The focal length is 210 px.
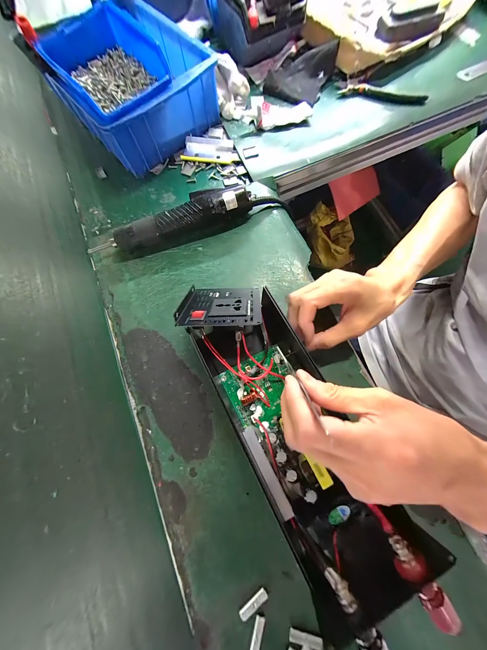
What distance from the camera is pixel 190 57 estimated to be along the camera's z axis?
12.92 inches

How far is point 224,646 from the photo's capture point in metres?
0.202

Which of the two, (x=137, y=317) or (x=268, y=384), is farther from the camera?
(x=137, y=317)

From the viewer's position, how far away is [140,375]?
274mm

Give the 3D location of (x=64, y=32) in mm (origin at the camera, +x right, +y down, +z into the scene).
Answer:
(-221, -361, 264)

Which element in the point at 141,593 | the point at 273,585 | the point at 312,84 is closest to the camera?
the point at 273,585

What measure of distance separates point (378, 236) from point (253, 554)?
1224 millimetres

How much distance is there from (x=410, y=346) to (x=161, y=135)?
0.521 meters

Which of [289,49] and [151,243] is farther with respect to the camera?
[289,49]

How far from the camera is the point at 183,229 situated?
305 millimetres

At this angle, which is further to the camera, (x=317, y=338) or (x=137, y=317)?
(x=137, y=317)

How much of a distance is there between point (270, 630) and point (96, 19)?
0.714m

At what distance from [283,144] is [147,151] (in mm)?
234

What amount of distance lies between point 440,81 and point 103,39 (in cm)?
52.6

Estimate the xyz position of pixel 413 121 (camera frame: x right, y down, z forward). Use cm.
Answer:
(28.0, -33.5, 35.2)

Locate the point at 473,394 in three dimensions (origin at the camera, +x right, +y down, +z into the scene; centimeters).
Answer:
(30.1, 9.1, 27.9)

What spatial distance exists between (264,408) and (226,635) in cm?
20.7

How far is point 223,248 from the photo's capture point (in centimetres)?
31.8

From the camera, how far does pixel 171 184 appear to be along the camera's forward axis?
0.349 meters

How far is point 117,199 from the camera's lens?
340 mm

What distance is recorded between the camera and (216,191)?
0.296 meters

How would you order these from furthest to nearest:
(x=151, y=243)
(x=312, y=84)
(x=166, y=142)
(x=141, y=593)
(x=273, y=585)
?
(x=141, y=593)
(x=312, y=84)
(x=166, y=142)
(x=151, y=243)
(x=273, y=585)

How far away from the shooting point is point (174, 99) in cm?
29.7
